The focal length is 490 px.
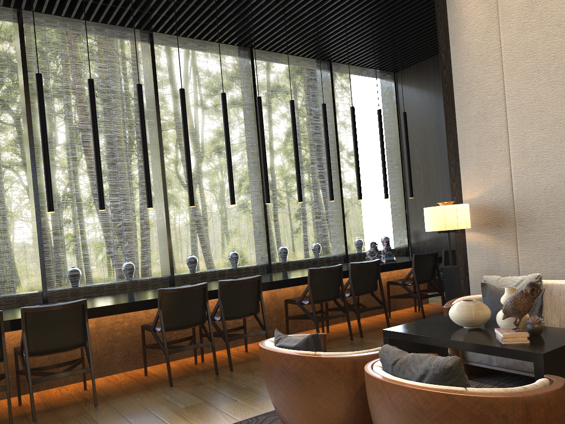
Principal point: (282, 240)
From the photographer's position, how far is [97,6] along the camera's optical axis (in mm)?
5500

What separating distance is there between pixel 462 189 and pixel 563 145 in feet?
3.02

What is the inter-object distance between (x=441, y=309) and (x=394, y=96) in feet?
13.6

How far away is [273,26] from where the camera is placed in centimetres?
643

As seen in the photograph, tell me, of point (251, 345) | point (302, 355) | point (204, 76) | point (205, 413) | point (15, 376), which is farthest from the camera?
point (204, 76)

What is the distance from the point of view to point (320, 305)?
5703mm

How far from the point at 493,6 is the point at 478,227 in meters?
1.82

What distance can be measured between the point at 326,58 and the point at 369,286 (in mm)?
4080

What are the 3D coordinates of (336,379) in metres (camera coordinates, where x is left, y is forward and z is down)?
(-0.26, 2.35, 0.67)

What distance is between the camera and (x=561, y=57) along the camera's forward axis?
11.9 feet

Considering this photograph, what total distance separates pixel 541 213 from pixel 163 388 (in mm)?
3358

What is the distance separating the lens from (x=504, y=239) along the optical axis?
409 cm

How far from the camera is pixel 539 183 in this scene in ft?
12.5

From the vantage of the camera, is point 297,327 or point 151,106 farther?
point 151,106

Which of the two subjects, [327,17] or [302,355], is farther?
[327,17]

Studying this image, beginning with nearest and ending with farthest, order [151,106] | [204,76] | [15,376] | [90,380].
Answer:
[15,376]
[90,380]
[151,106]
[204,76]

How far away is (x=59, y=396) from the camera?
412 centimetres

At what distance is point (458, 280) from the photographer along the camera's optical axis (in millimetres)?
4207

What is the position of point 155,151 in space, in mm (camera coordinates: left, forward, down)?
(1664, 6391, -1169)

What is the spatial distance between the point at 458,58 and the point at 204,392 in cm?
358

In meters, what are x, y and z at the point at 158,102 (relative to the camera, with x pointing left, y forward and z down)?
(1.60, 6.28, -1.77)

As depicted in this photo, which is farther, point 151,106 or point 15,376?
point 151,106

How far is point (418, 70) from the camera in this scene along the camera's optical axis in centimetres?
837
